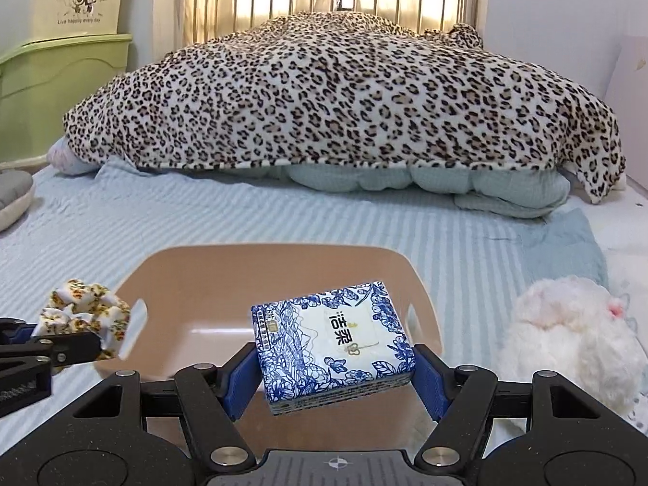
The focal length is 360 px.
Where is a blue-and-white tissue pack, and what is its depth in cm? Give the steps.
Pixel: (338, 344)
Edges: (259, 361), (403, 331)
Apparent size = √((403 - 259)² + (361 - 331)²) = 147 px
Physical size ≈ 5.6 cm
Depth = focal length · physical size / apparent size = 360 · 5.6 / 147 = 13.7 cm
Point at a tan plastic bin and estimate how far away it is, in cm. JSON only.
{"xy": [199, 295], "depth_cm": 42.6}
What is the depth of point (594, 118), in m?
0.598
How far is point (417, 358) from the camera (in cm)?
12.7
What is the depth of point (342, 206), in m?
0.772
